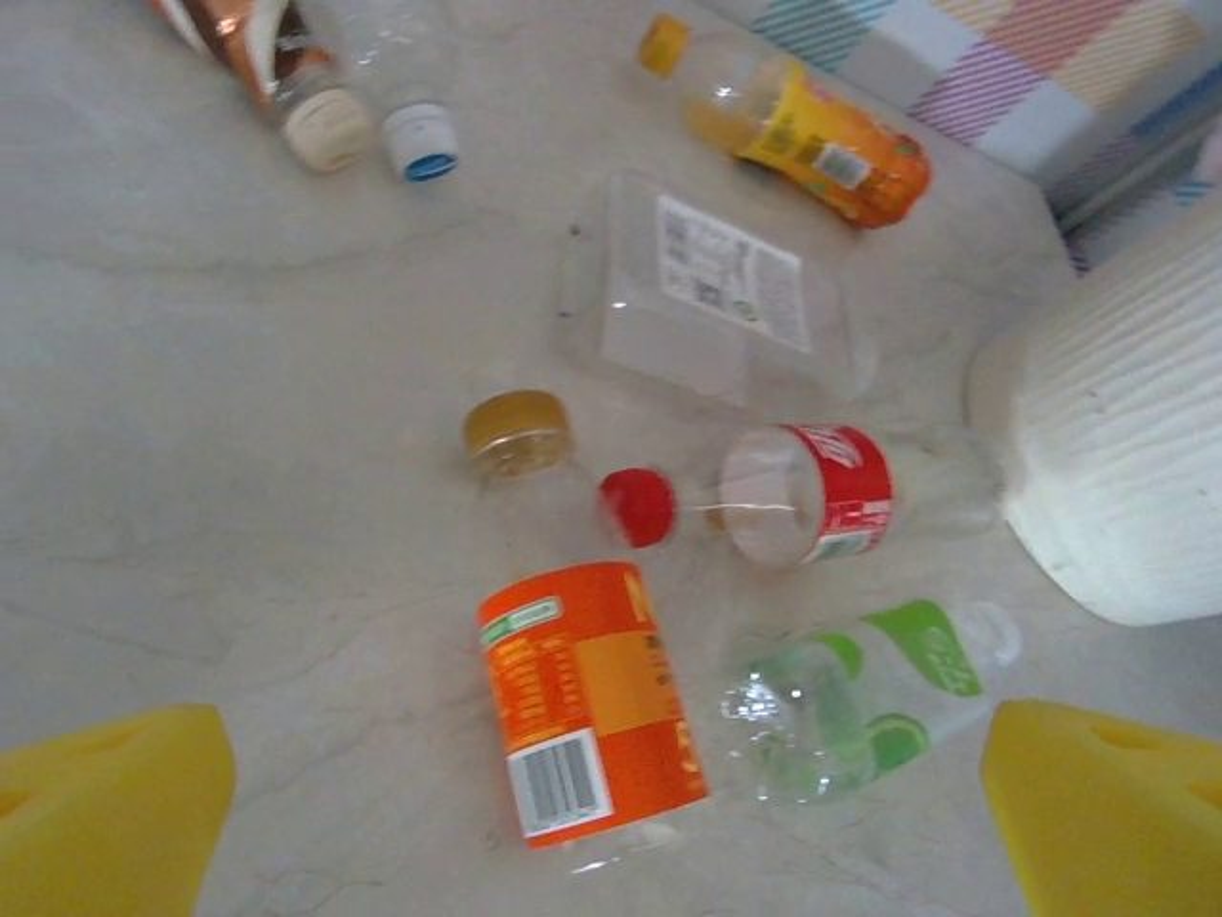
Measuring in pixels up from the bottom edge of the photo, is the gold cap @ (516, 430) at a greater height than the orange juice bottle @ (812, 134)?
No
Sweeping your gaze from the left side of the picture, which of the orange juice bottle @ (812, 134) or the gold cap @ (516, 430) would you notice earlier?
The gold cap
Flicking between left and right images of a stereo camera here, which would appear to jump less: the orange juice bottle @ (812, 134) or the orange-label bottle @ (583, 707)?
The orange juice bottle
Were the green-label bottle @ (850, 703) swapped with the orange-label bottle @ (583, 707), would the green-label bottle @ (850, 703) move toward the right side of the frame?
No
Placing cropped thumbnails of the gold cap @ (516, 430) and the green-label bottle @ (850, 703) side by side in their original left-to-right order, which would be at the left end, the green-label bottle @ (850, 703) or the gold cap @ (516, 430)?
The gold cap
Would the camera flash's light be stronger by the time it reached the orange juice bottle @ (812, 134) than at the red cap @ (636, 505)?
No
